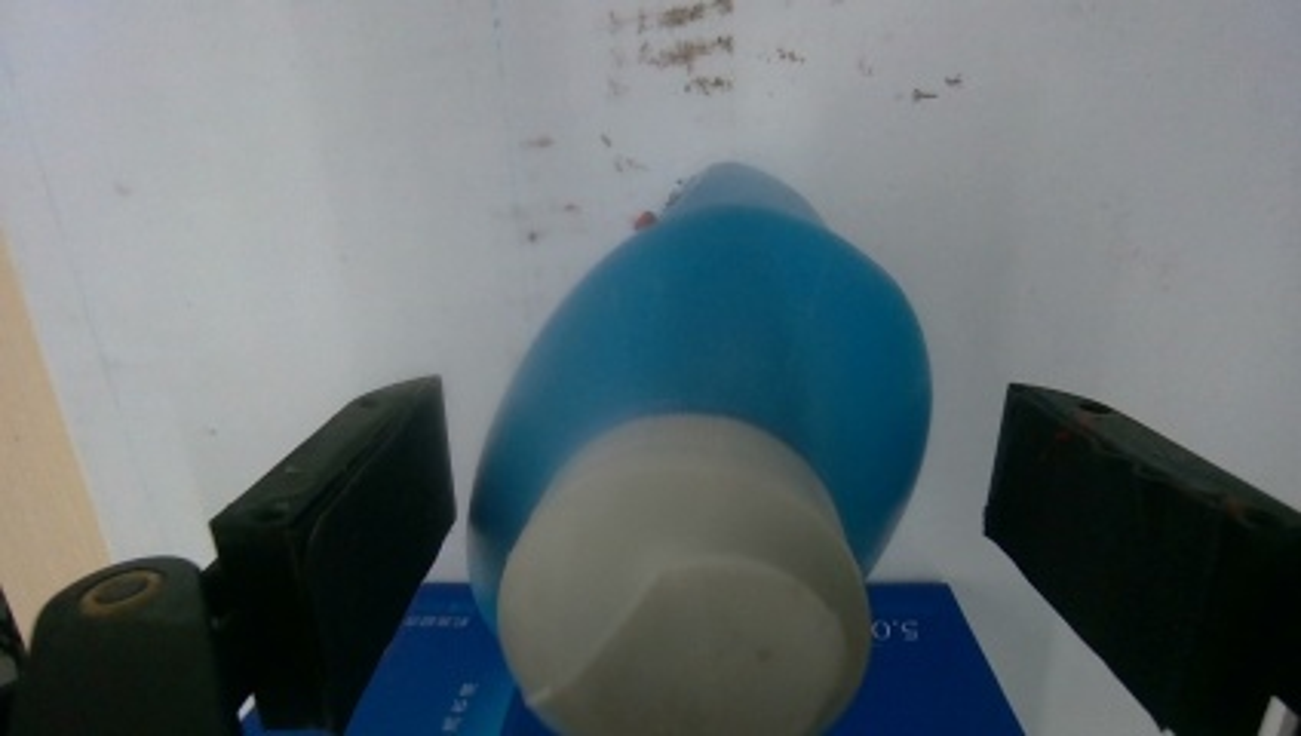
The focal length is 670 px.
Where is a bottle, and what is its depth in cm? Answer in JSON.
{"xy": [701, 461], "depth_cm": 5.8}
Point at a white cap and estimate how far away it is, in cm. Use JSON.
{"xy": [685, 624], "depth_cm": 4.9}
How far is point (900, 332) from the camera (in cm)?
7.9
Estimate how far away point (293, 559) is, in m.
0.062
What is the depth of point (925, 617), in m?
0.247
